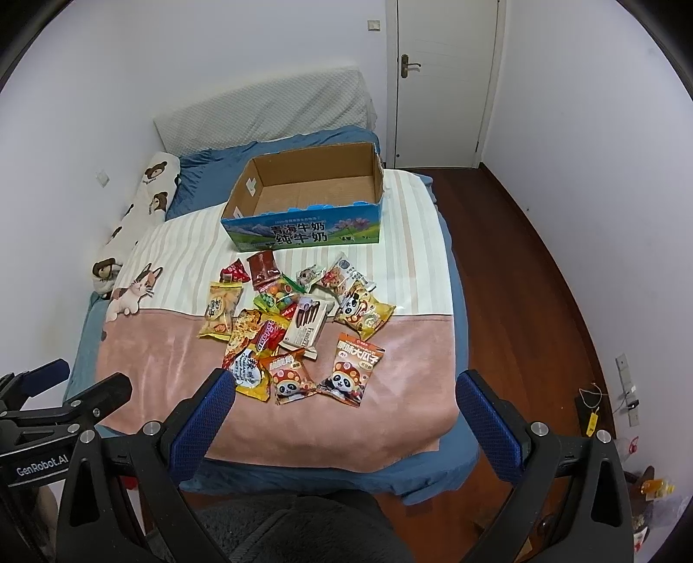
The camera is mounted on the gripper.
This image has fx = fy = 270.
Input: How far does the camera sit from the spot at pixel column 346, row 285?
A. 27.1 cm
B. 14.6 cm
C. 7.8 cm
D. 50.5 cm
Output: D. 50.5 cm
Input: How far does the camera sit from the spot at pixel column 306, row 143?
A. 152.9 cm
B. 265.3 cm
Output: A. 152.9 cm
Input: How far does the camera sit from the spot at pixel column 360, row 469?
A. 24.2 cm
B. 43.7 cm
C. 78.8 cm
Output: B. 43.7 cm
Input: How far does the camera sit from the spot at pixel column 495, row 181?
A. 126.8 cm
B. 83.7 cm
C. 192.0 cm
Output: C. 192.0 cm
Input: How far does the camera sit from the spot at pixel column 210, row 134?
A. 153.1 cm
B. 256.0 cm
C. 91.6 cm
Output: A. 153.1 cm
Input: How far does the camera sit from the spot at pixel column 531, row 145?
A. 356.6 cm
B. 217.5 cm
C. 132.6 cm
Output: C. 132.6 cm
